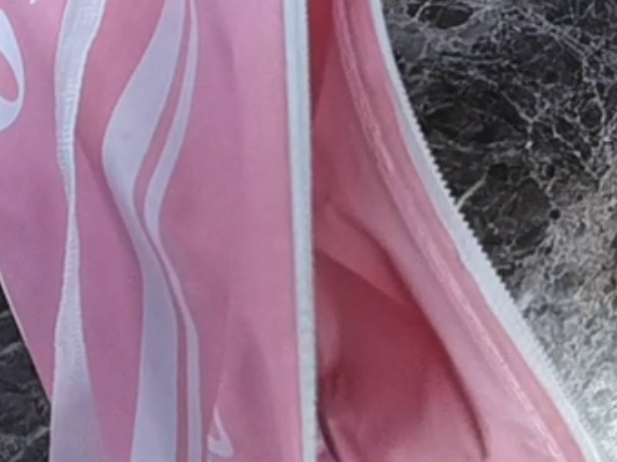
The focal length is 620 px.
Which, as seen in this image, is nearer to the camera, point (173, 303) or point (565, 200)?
point (173, 303)

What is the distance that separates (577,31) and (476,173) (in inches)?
2.32

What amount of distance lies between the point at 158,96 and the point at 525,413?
133 mm

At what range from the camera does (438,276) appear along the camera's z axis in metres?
0.169

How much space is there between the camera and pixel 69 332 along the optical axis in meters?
0.167

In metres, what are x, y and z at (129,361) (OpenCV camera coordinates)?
(-0.047, 0.035, 0.158)

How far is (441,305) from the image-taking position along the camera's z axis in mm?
169

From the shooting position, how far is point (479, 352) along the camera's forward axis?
0.548ft

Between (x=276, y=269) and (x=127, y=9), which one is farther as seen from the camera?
(x=127, y=9)

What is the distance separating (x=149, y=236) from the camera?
155 mm

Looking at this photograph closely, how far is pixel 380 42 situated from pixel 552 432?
0.405 feet

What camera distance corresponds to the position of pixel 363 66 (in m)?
0.174

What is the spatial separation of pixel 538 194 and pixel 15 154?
0.515 ft

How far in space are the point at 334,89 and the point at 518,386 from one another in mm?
99

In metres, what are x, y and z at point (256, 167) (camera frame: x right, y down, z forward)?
(-0.011, -0.014, 0.138)

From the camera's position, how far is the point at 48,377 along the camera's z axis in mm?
168

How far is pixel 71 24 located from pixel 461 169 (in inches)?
4.92

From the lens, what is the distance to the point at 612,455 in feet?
0.534

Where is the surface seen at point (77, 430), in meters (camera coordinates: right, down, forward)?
(-0.065, 0.058, 0.164)

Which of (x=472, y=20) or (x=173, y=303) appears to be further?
(x=472, y=20)

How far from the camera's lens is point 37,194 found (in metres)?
0.174
